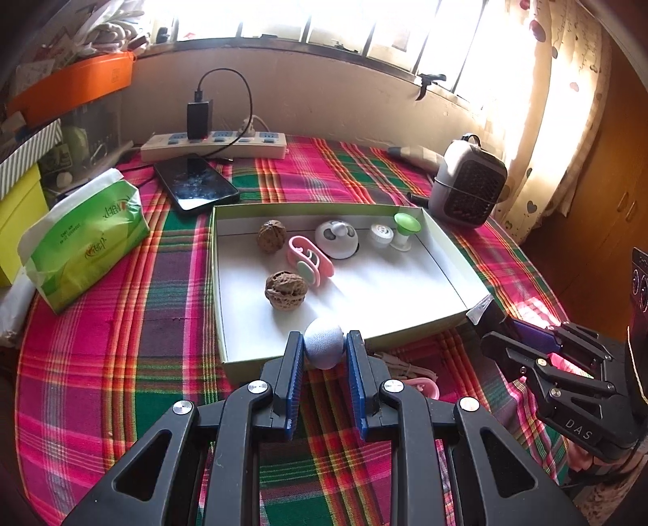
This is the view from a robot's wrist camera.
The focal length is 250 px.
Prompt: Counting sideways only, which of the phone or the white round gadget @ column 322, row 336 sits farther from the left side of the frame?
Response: the white round gadget

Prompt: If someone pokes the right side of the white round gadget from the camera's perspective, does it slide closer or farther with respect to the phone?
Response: closer

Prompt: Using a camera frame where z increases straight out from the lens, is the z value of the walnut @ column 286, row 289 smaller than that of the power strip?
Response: yes

